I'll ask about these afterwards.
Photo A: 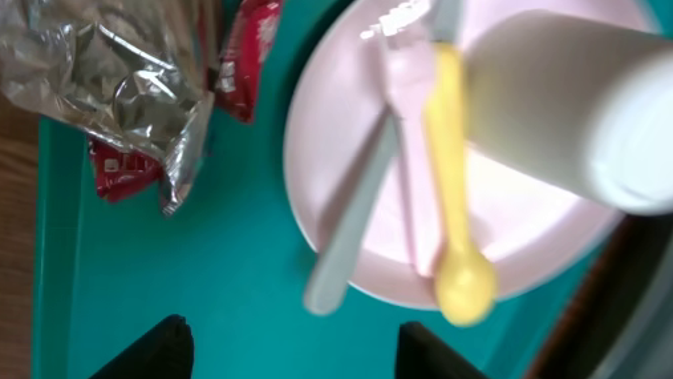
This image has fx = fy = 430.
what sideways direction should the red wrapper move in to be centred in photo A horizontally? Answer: right
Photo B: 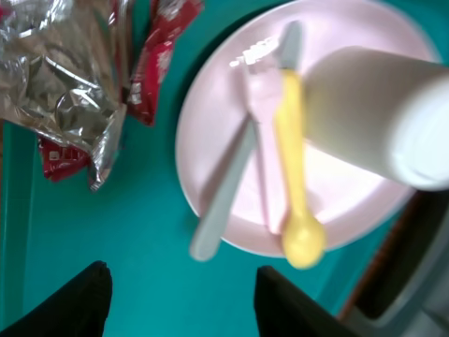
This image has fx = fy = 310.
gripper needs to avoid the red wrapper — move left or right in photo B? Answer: right
